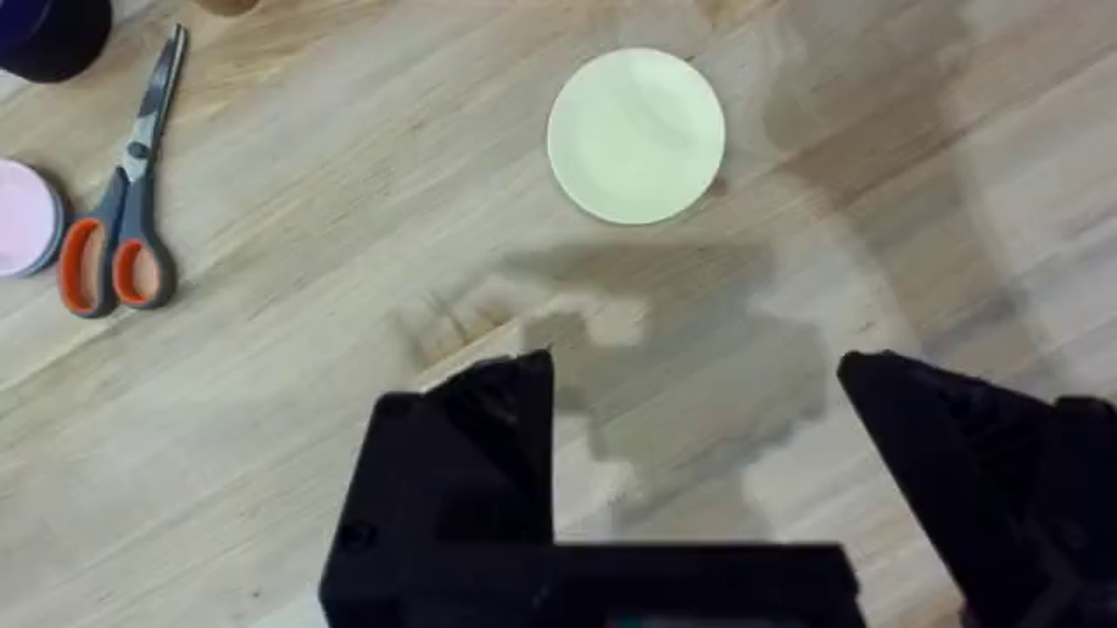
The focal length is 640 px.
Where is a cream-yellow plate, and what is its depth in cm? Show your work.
Pixel: (637, 119)
Opposite edges: (548, 136), (725, 136)
Size in the image = 725 - 548 = 177 px
Actual size ≈ 11.4 cm
Depth = focal length × actual size / size in the image = 640 × 11.4 / 177 = 41.2 cm
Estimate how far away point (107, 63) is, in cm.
44.7
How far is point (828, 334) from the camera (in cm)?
41.2
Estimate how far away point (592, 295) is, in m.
0.423
